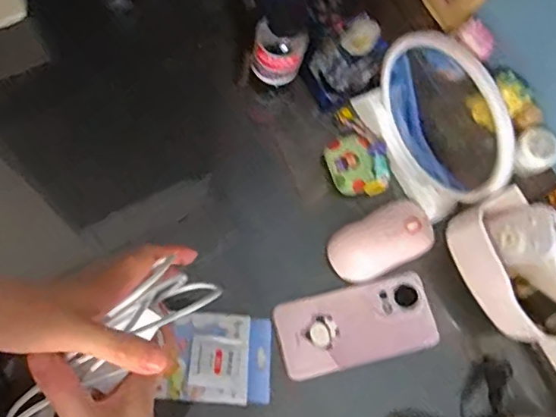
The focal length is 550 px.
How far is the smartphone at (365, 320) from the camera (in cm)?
57.2
